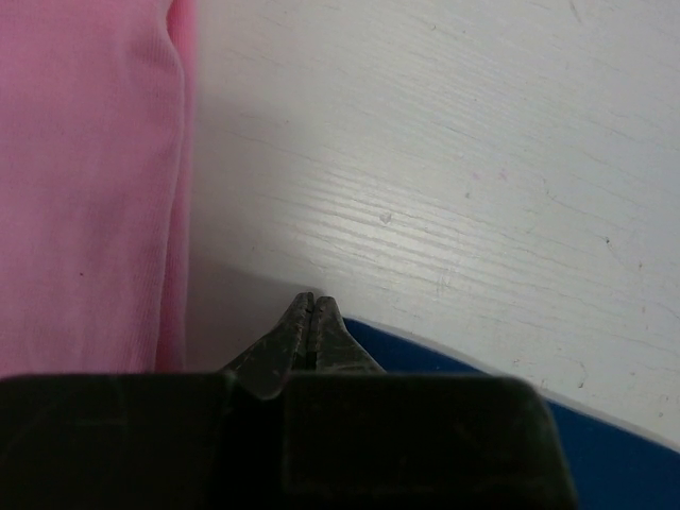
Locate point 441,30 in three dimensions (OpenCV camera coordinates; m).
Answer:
(0.038, -0.080, 0.145)

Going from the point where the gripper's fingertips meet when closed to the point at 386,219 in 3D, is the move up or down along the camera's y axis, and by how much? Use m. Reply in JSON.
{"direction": "up", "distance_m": 0.031}

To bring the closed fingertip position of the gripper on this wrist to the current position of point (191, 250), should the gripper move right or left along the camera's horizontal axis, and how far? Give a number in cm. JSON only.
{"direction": "left", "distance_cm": 4.3}

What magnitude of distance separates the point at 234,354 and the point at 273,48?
4.18 inches

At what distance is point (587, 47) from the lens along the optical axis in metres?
0.153

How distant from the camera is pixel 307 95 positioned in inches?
5.57

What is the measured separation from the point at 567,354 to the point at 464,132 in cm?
10.0

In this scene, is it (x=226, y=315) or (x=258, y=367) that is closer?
(x=258, y=367)

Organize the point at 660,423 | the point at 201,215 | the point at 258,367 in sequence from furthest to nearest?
the point at 660,423, the point at 201,215, the point at 258,367

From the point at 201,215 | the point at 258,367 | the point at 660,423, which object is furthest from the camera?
the point at 660,423

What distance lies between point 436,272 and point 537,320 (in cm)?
4.8

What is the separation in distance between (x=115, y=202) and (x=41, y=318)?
0.108ft

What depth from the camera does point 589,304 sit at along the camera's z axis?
168mm

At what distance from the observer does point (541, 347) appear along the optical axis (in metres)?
0.167

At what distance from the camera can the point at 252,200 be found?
5.66 inches

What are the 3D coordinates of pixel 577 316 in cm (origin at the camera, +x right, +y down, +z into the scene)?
(9.9, 2.3, 16.8)

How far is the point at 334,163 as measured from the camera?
146 mm

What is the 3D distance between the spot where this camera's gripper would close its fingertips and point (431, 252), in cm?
4.7

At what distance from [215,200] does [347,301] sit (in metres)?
0.059

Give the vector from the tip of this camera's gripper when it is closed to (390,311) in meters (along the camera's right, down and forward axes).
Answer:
(0.027, 0.003, 0.007)

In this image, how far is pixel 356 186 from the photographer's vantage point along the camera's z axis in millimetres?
148

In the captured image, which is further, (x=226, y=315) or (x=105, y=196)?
(x=226, y=315)

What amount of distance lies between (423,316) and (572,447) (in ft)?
0.297

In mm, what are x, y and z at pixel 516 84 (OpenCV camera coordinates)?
(68, -64, 151)

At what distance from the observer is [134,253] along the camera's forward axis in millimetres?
98

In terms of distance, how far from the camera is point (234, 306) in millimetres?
148

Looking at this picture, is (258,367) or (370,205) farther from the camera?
(370,205)
